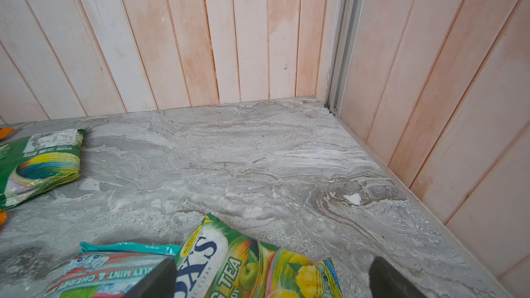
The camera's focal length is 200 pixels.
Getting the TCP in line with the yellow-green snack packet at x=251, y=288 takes one centimetre left and seven centimetres down.
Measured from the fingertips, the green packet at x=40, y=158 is thirty-eight centimetres away.
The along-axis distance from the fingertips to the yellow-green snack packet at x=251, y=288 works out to three centimetres.
